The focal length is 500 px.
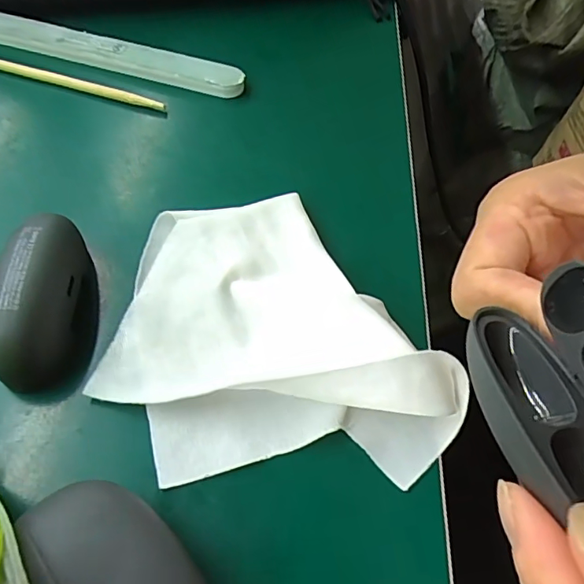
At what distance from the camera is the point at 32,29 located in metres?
0.29

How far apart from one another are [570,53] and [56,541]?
1.16 m

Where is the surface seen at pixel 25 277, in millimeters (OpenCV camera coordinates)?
(-90, -5, 167)

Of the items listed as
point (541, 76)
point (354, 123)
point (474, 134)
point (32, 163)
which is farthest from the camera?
point (474, 134)

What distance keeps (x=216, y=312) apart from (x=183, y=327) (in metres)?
0.01

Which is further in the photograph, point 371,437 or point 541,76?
point 541,76

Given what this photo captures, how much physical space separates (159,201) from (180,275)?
0.06 meters

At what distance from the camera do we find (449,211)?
1169 millimetres

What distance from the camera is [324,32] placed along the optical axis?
1.055ft

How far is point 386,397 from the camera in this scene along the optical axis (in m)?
0.16

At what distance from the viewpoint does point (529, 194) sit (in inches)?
6.51

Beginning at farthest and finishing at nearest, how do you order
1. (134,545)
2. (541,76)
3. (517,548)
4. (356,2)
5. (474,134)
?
(474,134) > (541,76) > (356,2) > (134,545) > (517,548)

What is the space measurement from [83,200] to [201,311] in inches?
3.78

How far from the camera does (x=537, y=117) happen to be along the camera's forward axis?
1.15m

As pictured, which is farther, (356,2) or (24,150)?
(356,2)

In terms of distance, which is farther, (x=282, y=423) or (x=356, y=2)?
(x=356, y=2)

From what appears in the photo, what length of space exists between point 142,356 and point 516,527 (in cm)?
12.9

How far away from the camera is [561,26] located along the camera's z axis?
97.3 cm

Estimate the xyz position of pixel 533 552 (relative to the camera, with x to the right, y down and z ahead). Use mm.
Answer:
(49, 53, 101)

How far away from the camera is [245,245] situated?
0.21m

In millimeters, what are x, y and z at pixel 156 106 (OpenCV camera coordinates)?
(-72, -98, 266)

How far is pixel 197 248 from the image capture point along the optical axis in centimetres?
20.6

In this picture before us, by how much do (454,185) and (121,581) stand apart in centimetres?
117.4
